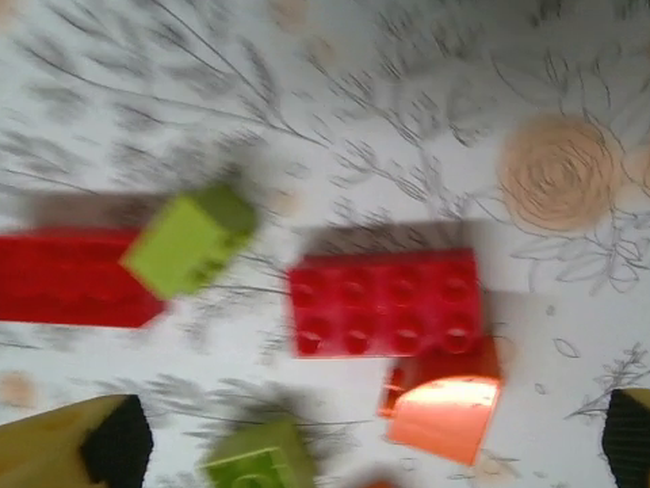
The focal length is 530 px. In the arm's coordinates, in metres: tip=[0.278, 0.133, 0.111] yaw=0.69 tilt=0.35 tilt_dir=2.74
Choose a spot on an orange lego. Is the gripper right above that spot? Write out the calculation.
Orange lego: pixel (446, 412)
Spot straight below the gripper: (413, 295)
Offset right in the image ≈ 0.011 m
Offset up in the image ≈ -0.034 m
Image right, in the arm's axes = (cos(yaw), sin(yaw)) = (cos(0.69), sin(0.69)) = (0.771, 0.637)
Image up, in the arm's axes = (-sin(yaw), cos(yaw)) = (-0.637, 0.771)
Move = offset right × image right + offset up × image up = 0.011 × (0.771, 0.637) + (-0.034) × (-0.637, 0.771) = (0.030, -0.019) m
New position = tip + move = (0.278, 0.133) + (0.030, -0.019) = (0.308, 0.114) m
Length of the move = √(0.030² + (-0.019)²) = 0.036 m
Lined up (within 0.02 m)? 0.036 ≥ 0.02, so no
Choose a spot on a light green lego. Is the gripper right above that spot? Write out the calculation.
Light green lego: pixel (188, 240)
Spot straight below the gripper: (413, 295)
Offset right in the image ≈ -0.069 m
Offset up in the image ≈ 0.020 m
Image right, in the arm's axes = (cos(yaw), sin(yaw)) = (cos(0.69), sin(0.69)) = (0.771, 0.637)
Image up, in the arm's axes = (-sin(yaw), cos(yaw)) = (-0.637, 0.771)
Move = offset right × image right + offset up × image up = -0.069 × (0.771, 0.637) + 0.020 × (-0.637, 0.771) = (-0.066, -0.029) m
New position = tip + move = (0.278, 0.133) + (-0.066, -0.029) = (0.212, 0.104) m
Length of the move = √((-0.066)² + (-0.029)²) = 0.072 m
Lined up (within 0.02 m)? 0.072 ≥ 0.02, so no
